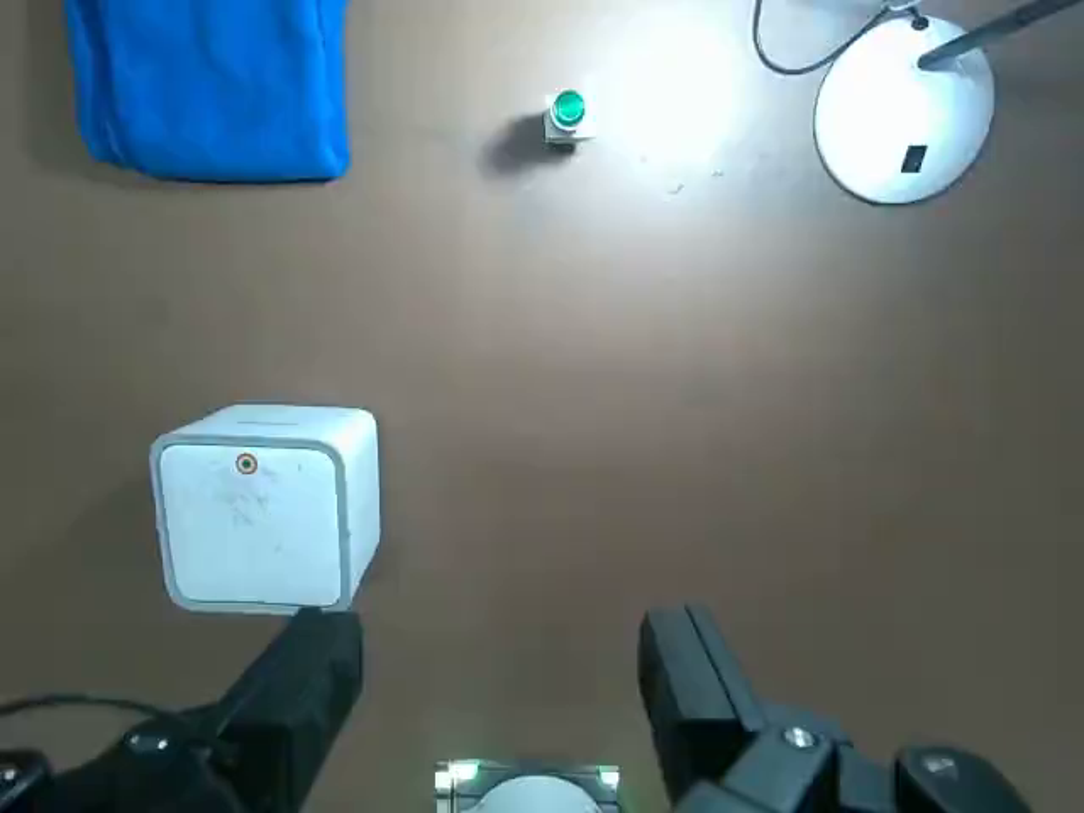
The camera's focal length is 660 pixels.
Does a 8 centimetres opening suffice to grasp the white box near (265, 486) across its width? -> nope
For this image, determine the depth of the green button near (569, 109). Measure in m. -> 0.458 metres
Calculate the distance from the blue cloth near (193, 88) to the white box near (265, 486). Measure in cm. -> 31.2 centimetres
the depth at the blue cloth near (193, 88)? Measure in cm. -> 50.1 centimetres
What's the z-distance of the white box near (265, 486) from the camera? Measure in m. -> 0.490 metres
